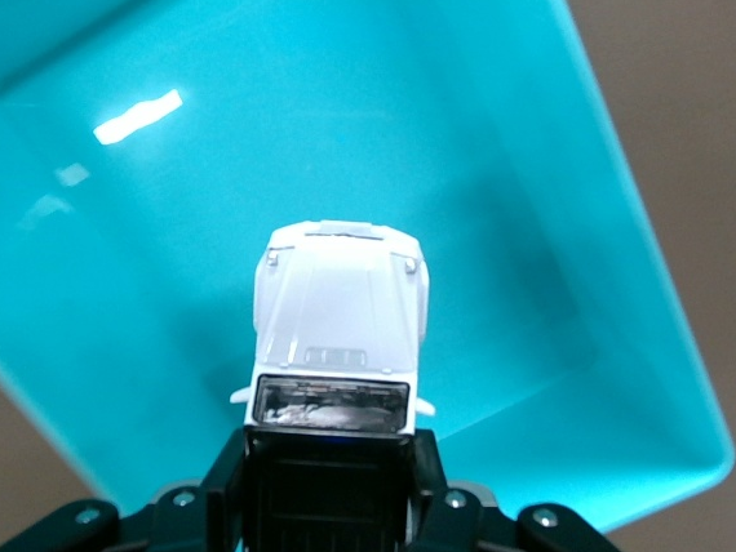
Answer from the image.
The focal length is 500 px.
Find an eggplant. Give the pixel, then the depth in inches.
This image doesn't seem to have an eggplant in it.
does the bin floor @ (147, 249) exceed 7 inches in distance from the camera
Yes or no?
yes
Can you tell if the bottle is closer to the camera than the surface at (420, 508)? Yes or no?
I can't answer that: there isn't a bottle in the photo.
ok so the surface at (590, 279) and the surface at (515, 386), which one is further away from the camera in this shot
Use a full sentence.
Of the surface at (590, 279) and the surface at (515, 386), the one sitting further away is the surface at (515, 386).
